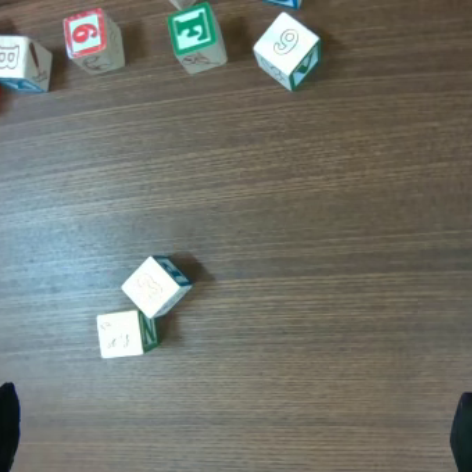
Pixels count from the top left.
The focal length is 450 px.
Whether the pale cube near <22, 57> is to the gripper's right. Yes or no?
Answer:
No
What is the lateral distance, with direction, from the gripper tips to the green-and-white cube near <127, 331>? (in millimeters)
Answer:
73 mm left
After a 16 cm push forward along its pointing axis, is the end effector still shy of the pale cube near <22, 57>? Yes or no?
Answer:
Yes
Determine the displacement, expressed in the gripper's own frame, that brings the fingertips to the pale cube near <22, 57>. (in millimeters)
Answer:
153 mm left, 63 mm up, 272 mm forward
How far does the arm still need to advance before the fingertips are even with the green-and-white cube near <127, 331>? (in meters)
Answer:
0.175 m
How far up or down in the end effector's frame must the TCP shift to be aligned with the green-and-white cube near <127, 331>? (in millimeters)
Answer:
101 mm down
